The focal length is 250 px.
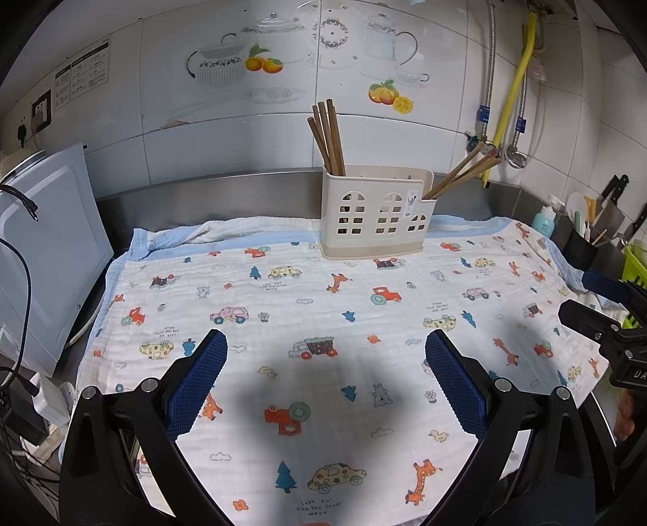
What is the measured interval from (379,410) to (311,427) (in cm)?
6.9

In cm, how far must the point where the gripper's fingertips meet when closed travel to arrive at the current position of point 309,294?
21.4

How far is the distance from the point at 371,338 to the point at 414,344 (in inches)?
2.13

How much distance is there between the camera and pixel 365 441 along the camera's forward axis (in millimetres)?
188

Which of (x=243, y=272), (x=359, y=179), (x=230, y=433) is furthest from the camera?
(x=243, y=272)

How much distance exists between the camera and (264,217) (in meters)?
0.45

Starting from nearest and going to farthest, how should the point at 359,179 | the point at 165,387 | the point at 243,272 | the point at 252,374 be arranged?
1. the point at 165,387
2. the point at 252,374
3. the point at 359,179
4. the point at 243,272

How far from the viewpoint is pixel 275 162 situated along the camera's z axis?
17.19 inches

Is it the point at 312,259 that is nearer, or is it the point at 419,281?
the point at 419,281

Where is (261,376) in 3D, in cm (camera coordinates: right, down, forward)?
(-6.9, 12.2, 23.8)

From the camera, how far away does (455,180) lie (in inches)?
13.71

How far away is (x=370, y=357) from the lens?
26.7 cm

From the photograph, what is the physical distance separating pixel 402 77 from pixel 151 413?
1.826 ft

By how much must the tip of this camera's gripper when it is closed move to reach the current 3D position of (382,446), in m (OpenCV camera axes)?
(0.053, 0.139, 0.052)

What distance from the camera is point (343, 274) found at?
38.1 cm

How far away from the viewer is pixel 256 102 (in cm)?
36.0

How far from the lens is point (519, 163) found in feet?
1.49

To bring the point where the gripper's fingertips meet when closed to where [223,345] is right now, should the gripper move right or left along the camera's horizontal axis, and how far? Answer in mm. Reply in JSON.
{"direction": "left", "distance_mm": 48}

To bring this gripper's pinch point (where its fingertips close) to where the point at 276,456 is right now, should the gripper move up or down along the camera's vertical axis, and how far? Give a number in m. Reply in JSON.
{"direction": "down", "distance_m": 0.140}

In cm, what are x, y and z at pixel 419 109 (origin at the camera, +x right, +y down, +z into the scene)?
(19.2, -31.4, 42.1)

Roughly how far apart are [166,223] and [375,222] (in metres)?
0.40

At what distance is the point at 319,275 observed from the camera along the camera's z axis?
14.89 inches

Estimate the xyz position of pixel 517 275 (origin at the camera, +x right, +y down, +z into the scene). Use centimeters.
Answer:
(39.3, 2.9, 40.1)

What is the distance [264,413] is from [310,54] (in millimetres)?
523

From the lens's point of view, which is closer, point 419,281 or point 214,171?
point 419,281

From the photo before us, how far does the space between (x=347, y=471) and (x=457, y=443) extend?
116mm

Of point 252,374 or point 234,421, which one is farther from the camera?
point 252,374
